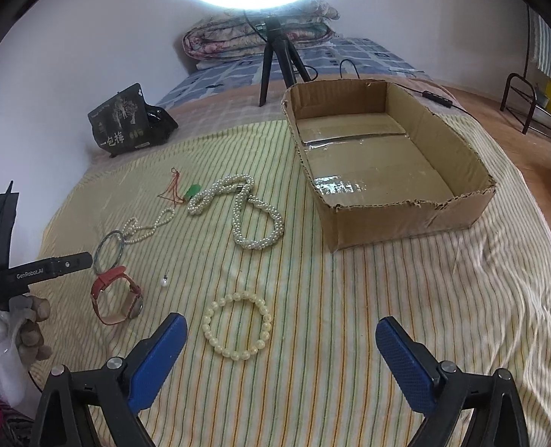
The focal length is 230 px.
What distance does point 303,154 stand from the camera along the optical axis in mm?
197

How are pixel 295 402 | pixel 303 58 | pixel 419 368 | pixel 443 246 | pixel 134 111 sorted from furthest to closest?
pixel 303 58, pixel 134 111, pixel 443 246, pixel 295 402, pixel 419 368

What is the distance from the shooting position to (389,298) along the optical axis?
16.3cm

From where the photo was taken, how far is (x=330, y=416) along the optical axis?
119 millimetres

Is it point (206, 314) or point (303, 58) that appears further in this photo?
point (303, 58)

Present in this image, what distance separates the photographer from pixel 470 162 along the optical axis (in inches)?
6.60

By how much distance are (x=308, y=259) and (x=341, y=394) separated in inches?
4.56

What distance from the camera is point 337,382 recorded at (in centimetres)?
13.4

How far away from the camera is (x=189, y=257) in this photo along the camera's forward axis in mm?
229

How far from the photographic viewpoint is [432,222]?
158 millimetres

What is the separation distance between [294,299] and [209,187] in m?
0.186

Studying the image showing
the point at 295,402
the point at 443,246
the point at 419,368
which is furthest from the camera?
the point at 443,246

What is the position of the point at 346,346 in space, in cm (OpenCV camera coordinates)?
(5.2, 9.0, 14.8)

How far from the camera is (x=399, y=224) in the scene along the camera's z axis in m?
0.155

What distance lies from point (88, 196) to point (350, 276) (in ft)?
1.721

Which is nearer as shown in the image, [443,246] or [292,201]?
[443,246]

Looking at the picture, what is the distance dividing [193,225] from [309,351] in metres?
0.182

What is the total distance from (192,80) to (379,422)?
3.948 feet

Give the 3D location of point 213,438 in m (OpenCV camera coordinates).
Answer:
(-0.050, 0.166, 0.119)

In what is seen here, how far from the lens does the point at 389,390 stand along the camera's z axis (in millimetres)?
120

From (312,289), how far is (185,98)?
0.745m

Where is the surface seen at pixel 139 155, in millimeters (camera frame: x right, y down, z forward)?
(-293, -156, 430)

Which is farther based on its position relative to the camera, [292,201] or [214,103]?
[214,103]
